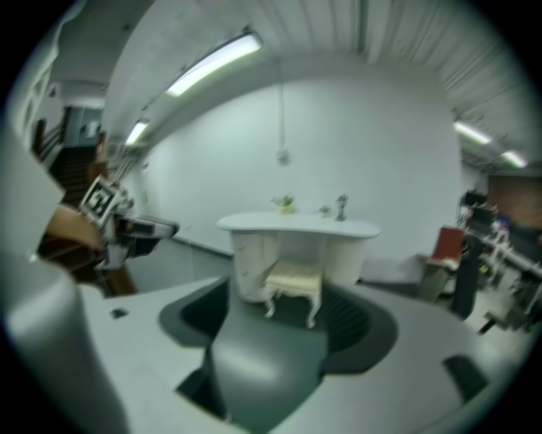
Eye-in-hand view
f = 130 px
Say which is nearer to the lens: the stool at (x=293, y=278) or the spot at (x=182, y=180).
The stool at (x=293, y=278).
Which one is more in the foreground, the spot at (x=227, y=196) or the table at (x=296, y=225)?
The table at (x=296, y=225).
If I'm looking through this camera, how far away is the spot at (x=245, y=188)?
Approximately 5.1 ft.
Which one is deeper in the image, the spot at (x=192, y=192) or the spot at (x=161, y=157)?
The spot at (x=161, y=157).
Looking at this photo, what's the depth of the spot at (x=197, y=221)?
Approximately 6.7 ft.
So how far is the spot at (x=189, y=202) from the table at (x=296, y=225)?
Approximately 6.6 ft.
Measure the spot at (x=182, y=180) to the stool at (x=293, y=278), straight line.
Approximately 8.0 ft.
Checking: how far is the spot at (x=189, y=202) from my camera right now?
Approximately 6.7 ft.
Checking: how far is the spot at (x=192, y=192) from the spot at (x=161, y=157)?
Approximately 5.2 ft.
